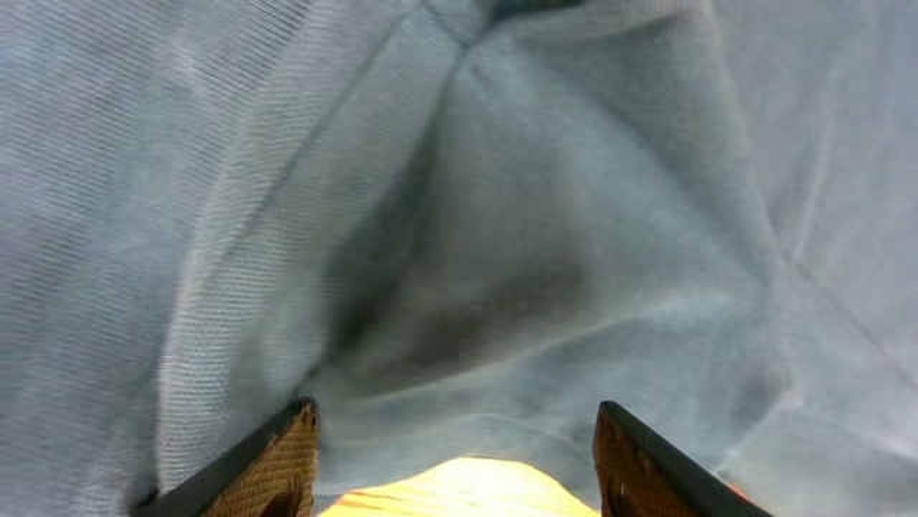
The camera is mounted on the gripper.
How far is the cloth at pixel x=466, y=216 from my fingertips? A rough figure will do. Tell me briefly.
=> 3 in, roughly.
